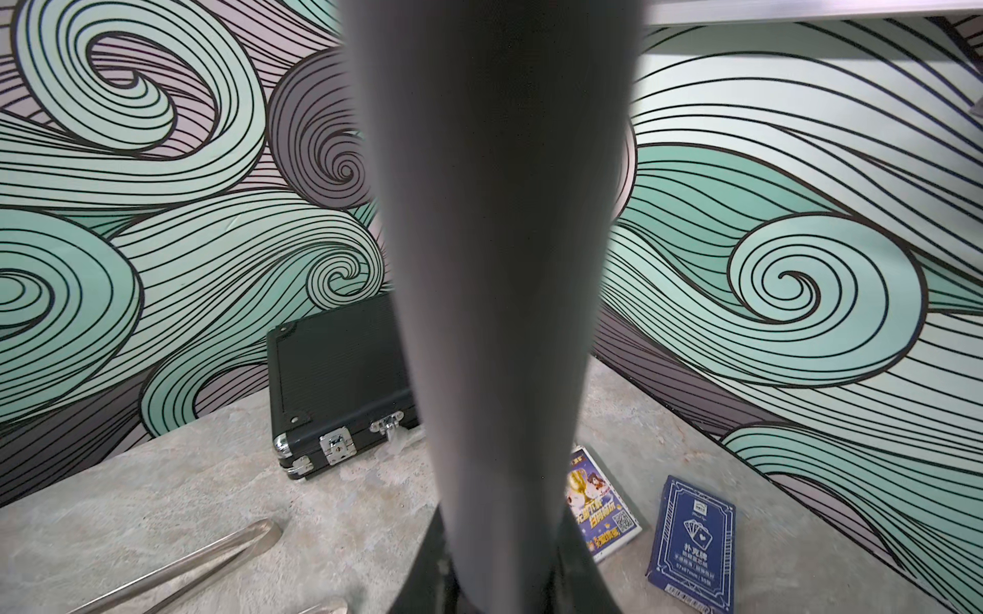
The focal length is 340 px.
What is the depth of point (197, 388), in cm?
46.6
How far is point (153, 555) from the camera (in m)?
0.321
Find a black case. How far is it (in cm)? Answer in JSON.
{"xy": [339, 385], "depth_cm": 39.6}
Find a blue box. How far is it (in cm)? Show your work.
Location: (691, 568)
Edges: (655, 538), (732, 554)
Size in the image = √((732 - 655)² + (554 - 538)²) = 79 px
Real size ≈ 6.7 cm
Depth = focal length · real size / size in the image = 340 · 6.7 / 79 = 28.8 cm
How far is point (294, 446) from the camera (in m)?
0.346
